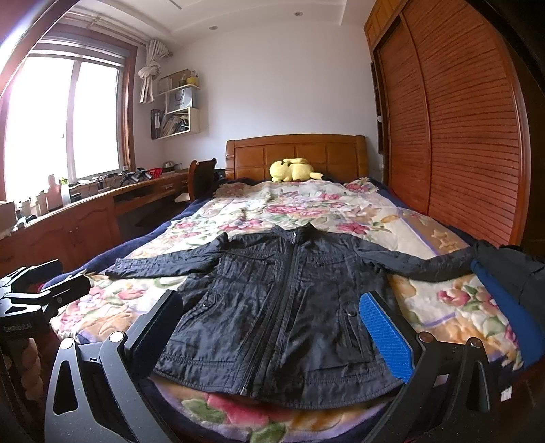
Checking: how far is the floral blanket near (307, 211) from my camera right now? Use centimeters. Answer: 115.6 cm.
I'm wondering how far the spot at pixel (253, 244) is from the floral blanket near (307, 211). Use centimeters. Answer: 51.6 cm.
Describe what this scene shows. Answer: This is a bedroom with a dark zip-up garment spread out on a bed with floral bedding. A window and a long wooden counter are on the left, and tall wooden slatted doors are on the right. Black gripper parts show at the bottom of the view.
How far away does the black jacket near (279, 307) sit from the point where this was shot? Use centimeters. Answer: 41.7 cm.
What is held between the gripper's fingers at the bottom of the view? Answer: Nothing that can be seen
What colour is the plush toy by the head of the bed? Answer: Yellow
